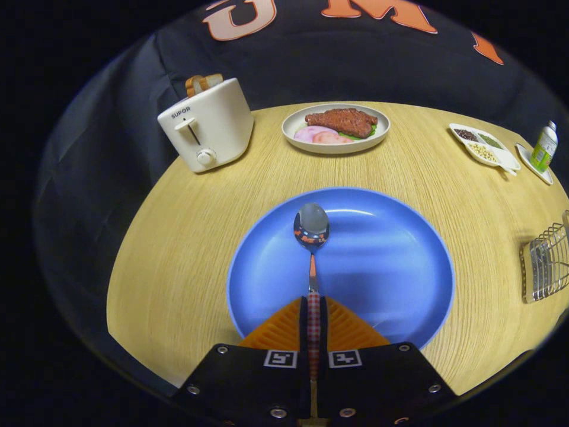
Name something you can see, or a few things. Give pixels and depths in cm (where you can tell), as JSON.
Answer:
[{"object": "divided dish", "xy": [484, 145]}, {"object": "wire cutlery holder", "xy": [549, 261]}, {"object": "metal spoon", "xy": [312, 228], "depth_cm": 18.0}, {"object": "green bottle", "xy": [544, 147]}, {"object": "round wooden table", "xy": [179, 249], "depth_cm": 25.5}, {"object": "white toaster", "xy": [207, 126], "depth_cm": 27.0}]

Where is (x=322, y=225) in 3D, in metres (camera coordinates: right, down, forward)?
(0.036, 0.012, 0.180)

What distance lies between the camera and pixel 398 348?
0.053 m

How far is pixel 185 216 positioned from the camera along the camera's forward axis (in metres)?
0.295

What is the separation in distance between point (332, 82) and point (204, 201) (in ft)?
1.830

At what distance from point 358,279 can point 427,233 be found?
0.282ft

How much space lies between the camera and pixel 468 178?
0.194 meters

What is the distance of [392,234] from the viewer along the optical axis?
6.94 inches

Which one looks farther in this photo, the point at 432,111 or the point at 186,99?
the point at 432,111

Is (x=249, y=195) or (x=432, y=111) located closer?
(x=249, y=195)

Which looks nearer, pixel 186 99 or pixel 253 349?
pixel 253 349

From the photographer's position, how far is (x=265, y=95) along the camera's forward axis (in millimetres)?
585

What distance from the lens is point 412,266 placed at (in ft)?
0.488

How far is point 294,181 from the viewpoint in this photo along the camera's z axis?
0.908 ft

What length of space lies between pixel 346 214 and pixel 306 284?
9.6 centimetres

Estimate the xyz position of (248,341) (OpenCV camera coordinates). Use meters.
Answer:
(-0.023, 0.077, 0.081)

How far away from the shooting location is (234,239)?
23.7 cm

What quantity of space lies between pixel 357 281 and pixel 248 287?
0.347ft
